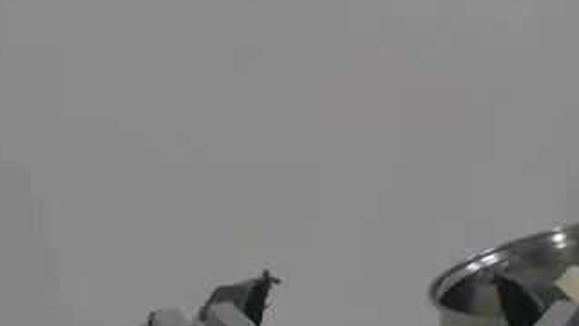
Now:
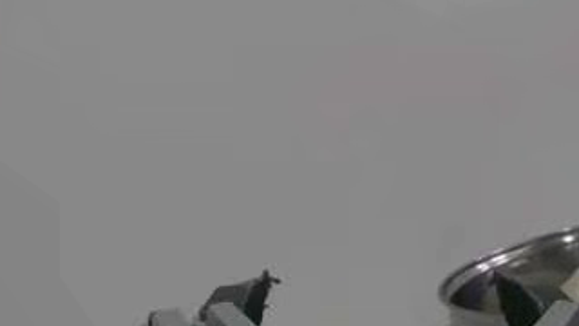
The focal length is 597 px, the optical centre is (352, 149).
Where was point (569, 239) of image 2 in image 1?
[558, 239]
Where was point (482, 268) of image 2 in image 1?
[472, 268]
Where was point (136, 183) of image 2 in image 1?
[127, 182]
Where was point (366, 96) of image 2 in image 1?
[358, 96]
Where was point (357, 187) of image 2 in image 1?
[349, 186]
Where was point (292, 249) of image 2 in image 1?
[283, 248]
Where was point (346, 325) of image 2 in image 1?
[338, 324]
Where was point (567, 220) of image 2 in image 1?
[558, 219]
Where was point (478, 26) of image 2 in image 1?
[470, 25]
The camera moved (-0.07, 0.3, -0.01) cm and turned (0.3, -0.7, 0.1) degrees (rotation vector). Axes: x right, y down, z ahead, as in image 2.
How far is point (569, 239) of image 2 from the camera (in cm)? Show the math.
In image 1: (558, 239)
Lens distortion: small
Without the rotation = (558, 239) rotated by (-0.3, 0.7, -0.1) degrees = (567, 242)
Parallax in y = 242 - 239 = 3 px, too small to triangulate
Depth ≈ 52.2 cm
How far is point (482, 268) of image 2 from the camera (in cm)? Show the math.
In image 1: (472, 268)
Lens distortion: small
Without the rotation = (472, 268) rotated by (-0.3, 0.7, -0.1) degrees = (480, 271)
Parallax in y = 271 - 268 = 3 px, too small to triangulate
Depth ≈ 48.2 cm
